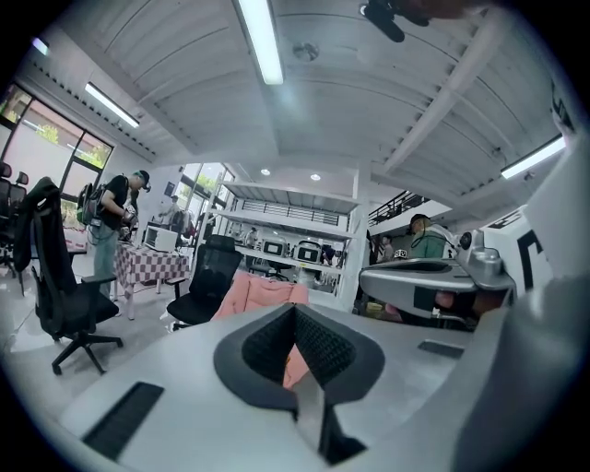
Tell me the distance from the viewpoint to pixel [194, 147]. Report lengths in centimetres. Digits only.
222.3

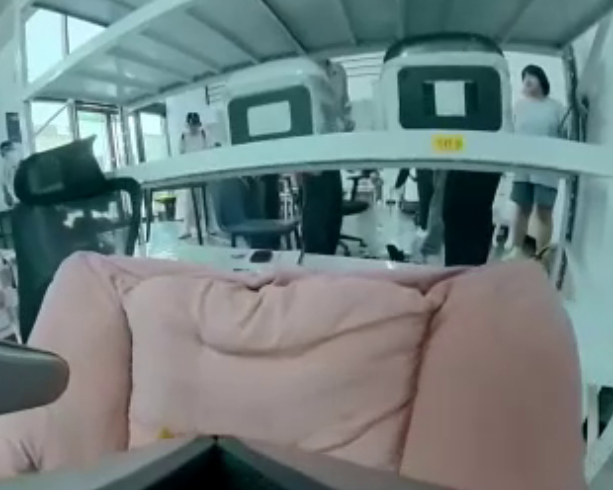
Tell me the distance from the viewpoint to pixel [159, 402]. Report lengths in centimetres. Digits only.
29.6

